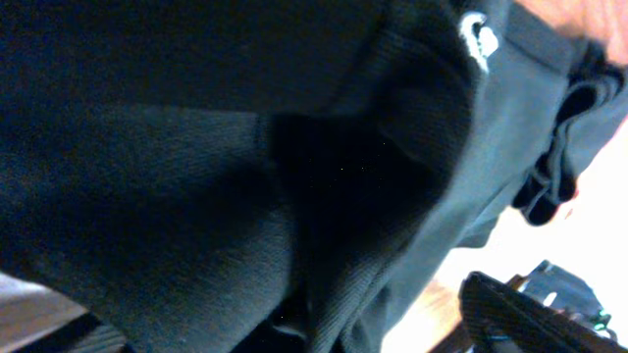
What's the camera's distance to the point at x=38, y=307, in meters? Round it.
0.08 m or so.
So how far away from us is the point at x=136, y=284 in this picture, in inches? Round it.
3 in or so.
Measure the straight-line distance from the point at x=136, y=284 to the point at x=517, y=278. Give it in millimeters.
Approximately 757 mm.
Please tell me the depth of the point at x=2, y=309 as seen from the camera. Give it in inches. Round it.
The camera is 3 in from the point at x=2, y=309.
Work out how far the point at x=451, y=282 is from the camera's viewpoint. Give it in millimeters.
Its depth is about 331 mm.
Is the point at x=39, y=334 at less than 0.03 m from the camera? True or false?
False.
